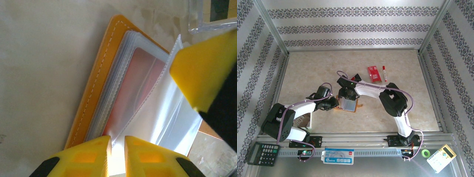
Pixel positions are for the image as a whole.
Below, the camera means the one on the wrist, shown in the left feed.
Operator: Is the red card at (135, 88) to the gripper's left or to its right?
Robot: Right
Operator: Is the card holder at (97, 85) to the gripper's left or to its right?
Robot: Left
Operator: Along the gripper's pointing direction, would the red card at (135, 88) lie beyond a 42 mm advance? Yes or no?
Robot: No
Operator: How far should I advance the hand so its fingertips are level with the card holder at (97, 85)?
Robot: 0.6 cm
